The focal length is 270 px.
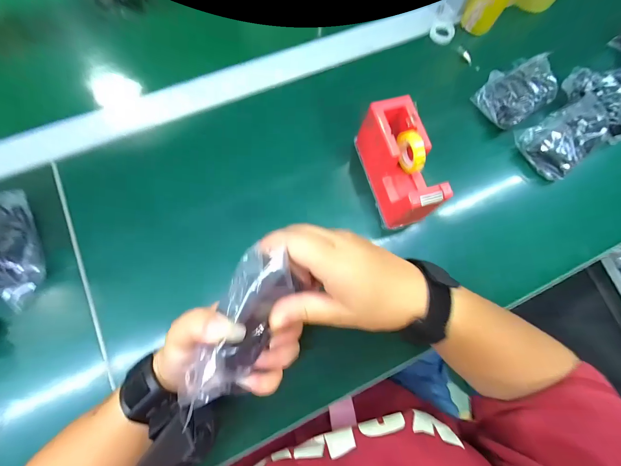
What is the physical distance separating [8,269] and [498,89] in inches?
24.09

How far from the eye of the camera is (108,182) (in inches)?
13.90

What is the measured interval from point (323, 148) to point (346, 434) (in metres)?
0.34

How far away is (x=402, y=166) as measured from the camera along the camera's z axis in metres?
0.32

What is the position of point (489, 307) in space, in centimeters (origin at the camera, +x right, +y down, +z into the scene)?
(16.6, 6.9, 25.4)

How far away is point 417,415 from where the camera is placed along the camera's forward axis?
25.4 cm

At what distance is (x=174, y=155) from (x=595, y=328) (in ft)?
2.50

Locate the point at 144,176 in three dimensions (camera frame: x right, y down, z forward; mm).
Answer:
(-230, -78, 377)

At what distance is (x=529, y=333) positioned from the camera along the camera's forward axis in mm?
242

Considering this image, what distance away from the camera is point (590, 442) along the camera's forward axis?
0.17 metres

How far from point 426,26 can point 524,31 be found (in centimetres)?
19.8

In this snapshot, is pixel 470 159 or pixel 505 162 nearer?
pixel 505 162

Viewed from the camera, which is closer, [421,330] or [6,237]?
[421,330]

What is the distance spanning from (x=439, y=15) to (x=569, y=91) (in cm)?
22.7

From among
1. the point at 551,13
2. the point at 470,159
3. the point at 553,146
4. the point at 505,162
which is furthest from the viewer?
the point at 551,13

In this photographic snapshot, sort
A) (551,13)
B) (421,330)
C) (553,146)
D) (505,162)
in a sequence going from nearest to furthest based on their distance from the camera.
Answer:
(421,330) < (553,146) < (505,162) < (551,13)

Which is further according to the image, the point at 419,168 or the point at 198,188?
the point at 198,188

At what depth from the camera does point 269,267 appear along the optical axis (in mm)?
177

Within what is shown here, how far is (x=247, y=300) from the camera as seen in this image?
6.85 inches

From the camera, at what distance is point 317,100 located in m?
0.39

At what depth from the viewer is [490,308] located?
0.25 meters

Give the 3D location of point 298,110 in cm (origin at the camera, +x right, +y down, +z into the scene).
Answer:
(-1.7, -17.7, 39.4)

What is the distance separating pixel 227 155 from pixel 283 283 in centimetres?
28.2
